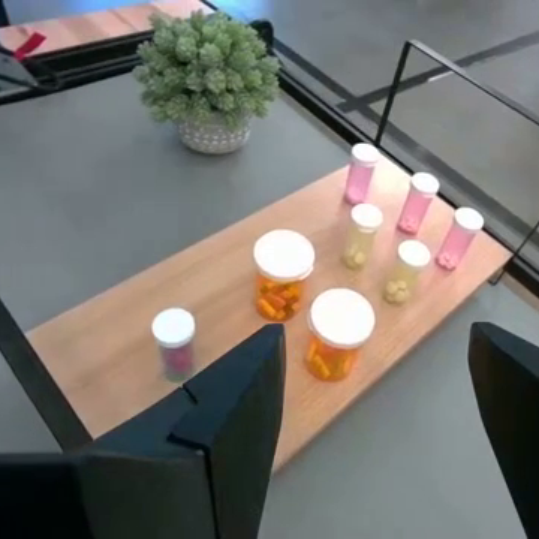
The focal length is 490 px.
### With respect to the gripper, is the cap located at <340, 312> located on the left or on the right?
My answer: left.

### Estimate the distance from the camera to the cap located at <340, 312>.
It's about 0.338 m away.

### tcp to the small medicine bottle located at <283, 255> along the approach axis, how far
About 0.242 m.

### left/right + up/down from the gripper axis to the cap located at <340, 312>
To line the gripper up with the cap located at <340, 312> in its own frame, it should move 0.013 m left and 0.090 m down.

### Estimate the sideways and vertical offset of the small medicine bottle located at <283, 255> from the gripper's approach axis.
It's 0.055 m left and 0.059 m down in the gripper's frame.

